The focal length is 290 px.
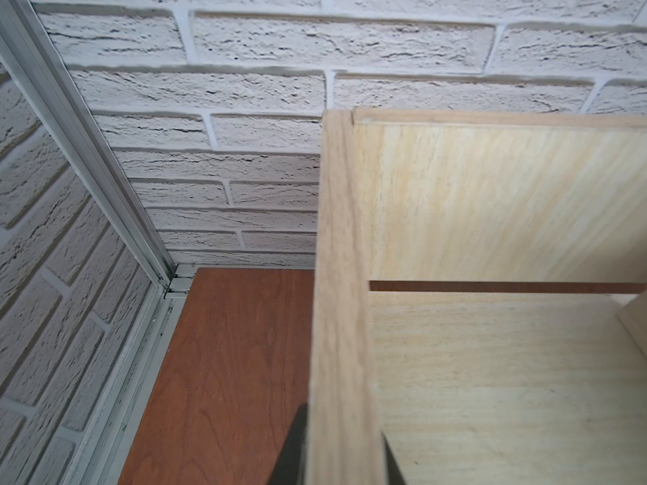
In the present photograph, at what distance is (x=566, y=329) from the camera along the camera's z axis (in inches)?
6.77

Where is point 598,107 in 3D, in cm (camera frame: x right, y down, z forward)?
(32.8, -15.1, 33.0)

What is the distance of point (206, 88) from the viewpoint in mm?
333

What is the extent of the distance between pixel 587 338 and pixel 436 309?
0.092m

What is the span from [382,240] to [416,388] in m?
0.078

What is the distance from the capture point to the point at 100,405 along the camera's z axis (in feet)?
1.361

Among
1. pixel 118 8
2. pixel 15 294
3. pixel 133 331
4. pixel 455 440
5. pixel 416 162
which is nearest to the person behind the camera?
pixel 416 162

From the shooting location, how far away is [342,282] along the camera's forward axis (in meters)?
0.069

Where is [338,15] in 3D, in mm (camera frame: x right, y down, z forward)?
(15, -204, 280)

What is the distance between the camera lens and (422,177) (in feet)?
0.384

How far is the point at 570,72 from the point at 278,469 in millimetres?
432

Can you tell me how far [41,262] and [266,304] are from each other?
0.271 m

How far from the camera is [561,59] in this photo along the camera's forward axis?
29.7cm

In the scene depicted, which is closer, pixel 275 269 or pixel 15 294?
pixel 15 294

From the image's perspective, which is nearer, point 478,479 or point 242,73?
point 478,479

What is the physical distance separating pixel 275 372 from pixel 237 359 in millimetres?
58

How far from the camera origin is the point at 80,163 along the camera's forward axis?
0.372 meters

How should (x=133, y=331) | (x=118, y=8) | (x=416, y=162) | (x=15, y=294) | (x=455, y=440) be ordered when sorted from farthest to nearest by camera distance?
(x=133, y=331) > (x=15, y=294) > (x=118, y=8) > (x=455, y=440) > (x=416, y=162)

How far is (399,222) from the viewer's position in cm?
13.3

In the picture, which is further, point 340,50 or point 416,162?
point 340,50

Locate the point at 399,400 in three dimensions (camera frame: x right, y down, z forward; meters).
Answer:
(0.040, 0.078, 0.149)

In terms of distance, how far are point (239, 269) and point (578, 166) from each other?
0.480 m

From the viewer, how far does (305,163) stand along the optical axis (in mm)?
394
